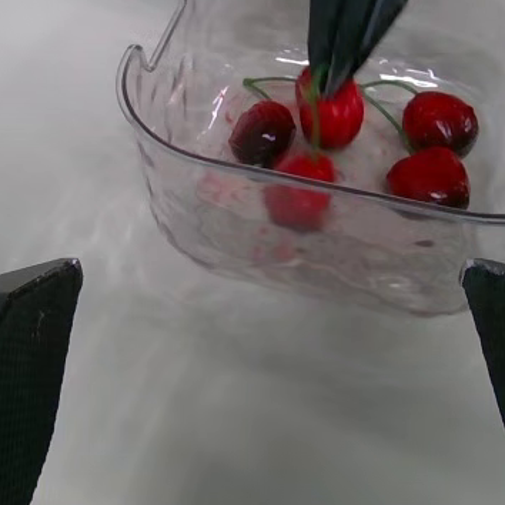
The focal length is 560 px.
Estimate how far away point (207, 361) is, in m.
0.197
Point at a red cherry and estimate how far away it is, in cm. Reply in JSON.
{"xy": [430, 174], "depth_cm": 22.0}
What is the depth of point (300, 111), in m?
0.247
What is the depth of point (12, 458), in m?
0.069
